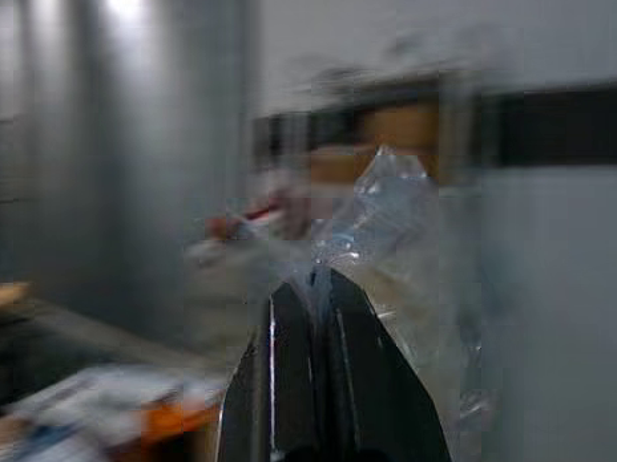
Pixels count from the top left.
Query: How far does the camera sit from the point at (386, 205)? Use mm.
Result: 138mm.
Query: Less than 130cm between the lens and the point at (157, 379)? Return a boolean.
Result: True
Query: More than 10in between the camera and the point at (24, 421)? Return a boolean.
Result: True
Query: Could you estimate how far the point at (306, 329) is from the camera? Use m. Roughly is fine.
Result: 0.09m.
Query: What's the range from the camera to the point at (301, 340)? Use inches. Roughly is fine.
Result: 3in.
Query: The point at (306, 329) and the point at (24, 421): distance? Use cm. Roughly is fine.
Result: 89cm.
